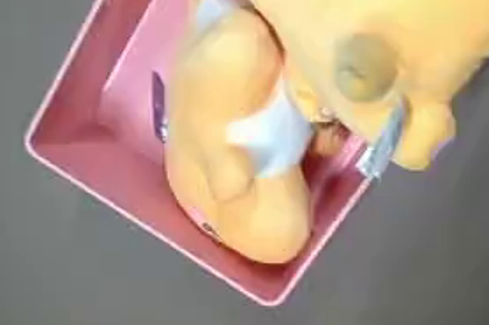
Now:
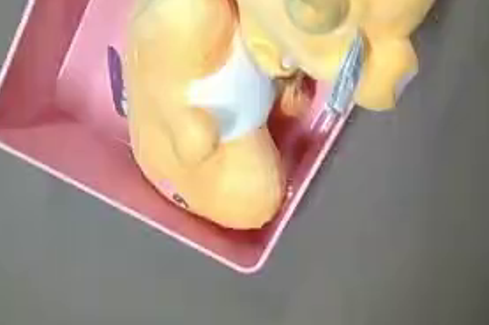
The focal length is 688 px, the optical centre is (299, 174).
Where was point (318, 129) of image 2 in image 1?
[350, 169]
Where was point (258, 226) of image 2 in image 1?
[283, 262]
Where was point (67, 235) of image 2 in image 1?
[95, 247]
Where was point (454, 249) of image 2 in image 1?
[472, 300]
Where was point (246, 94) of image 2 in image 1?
[284, 136]
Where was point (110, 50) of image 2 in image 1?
[155, 76]
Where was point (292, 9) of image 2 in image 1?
[340, 80]
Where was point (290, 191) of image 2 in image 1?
[317, 231]
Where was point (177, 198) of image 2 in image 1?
[206, 227]
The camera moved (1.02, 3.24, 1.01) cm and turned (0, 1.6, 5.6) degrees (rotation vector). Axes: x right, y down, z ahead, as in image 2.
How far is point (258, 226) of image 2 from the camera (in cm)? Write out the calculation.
Same point in image 1: (283, 262)
Lens distortion: small
With the camera's turn undone = (283, 262) rotated by (0, -1.6, -5.6) degrees = (272, 264)
Disparity in y = 264 - 226 = 38 px
Pixels from centre = 264 - 174 = 90 px
Depth = (focal length · move down - pixels from centre · move ahead) / disparity = (688 · 3.24 - 90 · 1.01) / 38 = (2229.12 - 90.9) / 38 = 2138.22 / 38 = 56.3 cm
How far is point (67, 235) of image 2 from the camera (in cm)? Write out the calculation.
Same point in image 1: (95, 247)
Lens distortion: small
With the camera's turn undone = (95, 247) rotated by (0, -1.6, -5.6) degrees = (82, 268)
Disparity in y = 268 - 235 = 33 px
Pixels from centre = 268 - 174 = 94 px
Depth = (focal length · move down - pixels from centre · move ahead) / disparity = (688 · 3.24 - 94 · 1.01) / 33 = (2229.12 - 94.94) / 33 = 2134.18 / 33 = 64.7 cm
